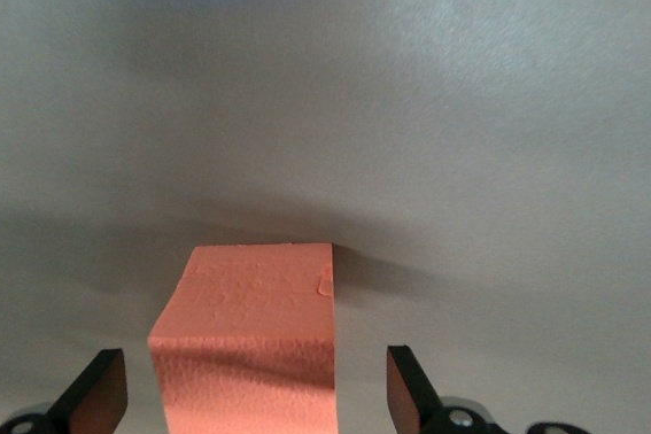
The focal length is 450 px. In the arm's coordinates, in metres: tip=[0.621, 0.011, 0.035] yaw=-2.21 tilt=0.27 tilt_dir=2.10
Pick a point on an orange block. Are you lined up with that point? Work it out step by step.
Orange block: at (250, 357)
Spot straight below the gripper: (257, 355)
Gap right in the picture ≈ 0.002 m
Gap up in the picture ≈ 0.018 m
Picture right, in the arm's axes = (cos(yaw), sin(yaw)) = (cos(-2.21), sin(-2.21)) = (-0.597, -0.803)
Picture up, in the arm's axes = (-sin(yaw), cos(yaw)) = (0.803, -0.597)
Move = gap right × picture right + gap up × picture up = 0.002 × (-0.597, -0.803) + 0.018 × (0.803, -0.597) = (0.013, -0.012) m
Target = tip + move = (0.621, 0.011) + (0.013, -0.012) = (0.634, -0.001) m
Length of the move = √(0.013² + (-0.012)²) = 0.018 m
Lined up (within 0.02 m)? 0.018 < 0.02, so yes
